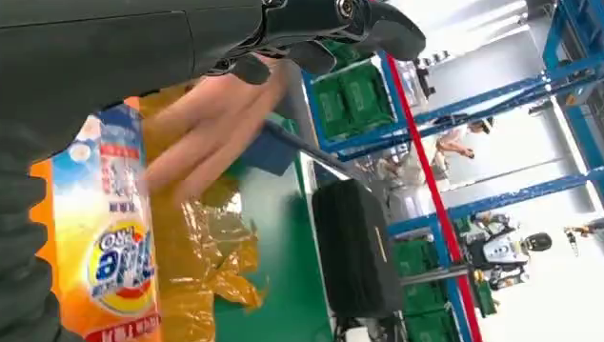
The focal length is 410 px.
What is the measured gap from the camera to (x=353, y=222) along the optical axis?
0.81 m

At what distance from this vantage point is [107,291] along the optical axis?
273 mm

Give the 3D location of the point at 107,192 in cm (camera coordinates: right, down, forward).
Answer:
(-13.4, 1.5, 28.7)

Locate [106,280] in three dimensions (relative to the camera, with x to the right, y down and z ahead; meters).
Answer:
(-0.127, 0.071, 0.273)

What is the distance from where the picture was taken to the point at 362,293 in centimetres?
77.1

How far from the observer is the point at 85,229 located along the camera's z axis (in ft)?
0.89

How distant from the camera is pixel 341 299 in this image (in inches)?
30.63

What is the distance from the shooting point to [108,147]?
0.970 ft

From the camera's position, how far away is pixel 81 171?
0.28m

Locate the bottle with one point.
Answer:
[105,246]

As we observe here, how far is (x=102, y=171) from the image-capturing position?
288 mm
